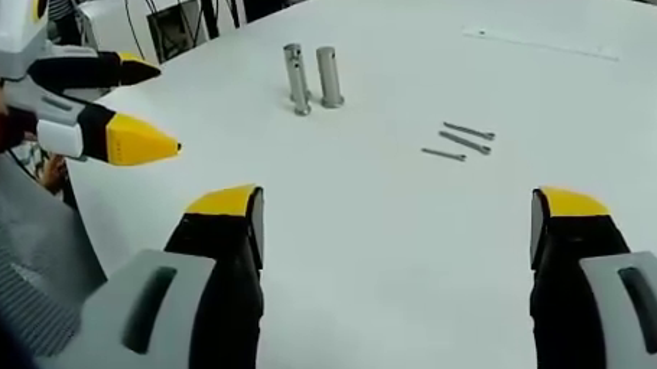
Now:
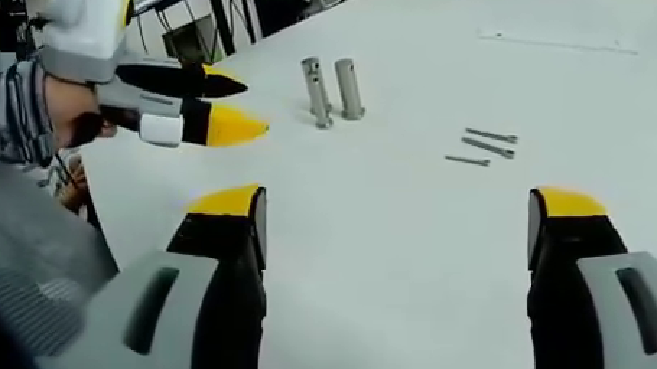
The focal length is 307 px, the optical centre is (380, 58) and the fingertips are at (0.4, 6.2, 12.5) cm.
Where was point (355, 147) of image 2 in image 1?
[335, 136]
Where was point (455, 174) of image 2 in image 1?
[433, 168]
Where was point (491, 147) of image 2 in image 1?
[468, 143]
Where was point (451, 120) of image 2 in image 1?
[430, 112]
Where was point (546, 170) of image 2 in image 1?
[523, 168]
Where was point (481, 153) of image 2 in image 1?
[458, 148]
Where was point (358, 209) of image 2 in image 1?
[335, 198]
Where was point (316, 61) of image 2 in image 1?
[298, 47]
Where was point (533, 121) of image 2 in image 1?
[512, 119]
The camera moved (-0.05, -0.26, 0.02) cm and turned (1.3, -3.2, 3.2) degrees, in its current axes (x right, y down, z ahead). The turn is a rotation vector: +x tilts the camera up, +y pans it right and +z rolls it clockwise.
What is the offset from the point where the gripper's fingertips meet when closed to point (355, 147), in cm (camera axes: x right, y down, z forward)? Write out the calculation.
Same point in image 1: (335, 136)
Lens distortion: small
Corrected for the turn = (335, 136) rotated by (-1.3, 3.2, -3.2) degrees = (357, 145)
Parallax in x = 357 − 355 = 2 px, too small to triangulate
Depth ≈ 28.2 cm
Right of the camera ≈ -2.3 cm
Down from the camera ≈ 8.5 cm
Offset = (right, down, depth) − fingertips = (-2.3, 8.5, 28.2) − (0.4, 6.2, 12.5) = (-2.7, 2.3, 15.7) cm
Is that point where the fingertips would close? no
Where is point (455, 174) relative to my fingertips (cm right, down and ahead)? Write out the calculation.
Same point in image 1: (433, 168)
Lens distortion: small
Corrected for the turn = (433, 168) rotated by (-1.3, 3.2, -3.2) degrees = (458, 174)
Parallax in x = 458 − 455 = 3 px, too small to triangulate
Depth ≈ 23.3 cm
Right of the camera ≈ 6.1 cm
Down from the camera ≈ 9.5 cm
Offset = (right, down, depth) − fingertips = (6.1, 9.5, 23.3) − (0.4, 6.2, 12.5) = (5.7, 3.3, 10.8) cm
Is that point where the fingertips would close? no
